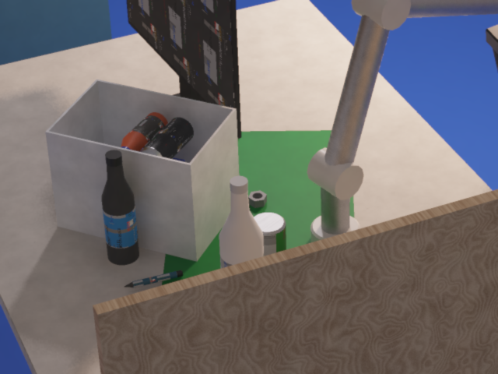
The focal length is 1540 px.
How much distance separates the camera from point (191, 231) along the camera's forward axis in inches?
112.25

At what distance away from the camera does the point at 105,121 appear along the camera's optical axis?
3.058m

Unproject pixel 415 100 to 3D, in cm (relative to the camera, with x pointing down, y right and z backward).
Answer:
(-25.9, 50.2, -463.1)

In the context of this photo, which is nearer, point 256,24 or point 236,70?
point 236,70

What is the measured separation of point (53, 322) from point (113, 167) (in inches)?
11.75

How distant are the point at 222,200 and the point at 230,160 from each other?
3.06 inches

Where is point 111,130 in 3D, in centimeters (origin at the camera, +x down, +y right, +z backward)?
(-11.2, -27.4, -306.5)

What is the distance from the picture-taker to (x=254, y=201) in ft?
9.884

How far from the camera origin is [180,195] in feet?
9.227

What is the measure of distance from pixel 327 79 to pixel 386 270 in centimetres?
134.7

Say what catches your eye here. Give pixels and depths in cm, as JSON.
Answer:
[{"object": "marker", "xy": [155, 279], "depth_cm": 283.3}, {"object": "bottle", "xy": [119, 213], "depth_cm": 281.8}]

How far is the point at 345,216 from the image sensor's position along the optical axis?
286.9 cm

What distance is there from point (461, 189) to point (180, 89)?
0.637 metres

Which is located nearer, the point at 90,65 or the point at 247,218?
the point at 247,218

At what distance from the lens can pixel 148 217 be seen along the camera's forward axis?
287.8cm

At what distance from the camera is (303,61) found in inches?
136.71

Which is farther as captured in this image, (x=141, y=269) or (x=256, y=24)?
(x=256, y=24)

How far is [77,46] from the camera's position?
171.13 inches
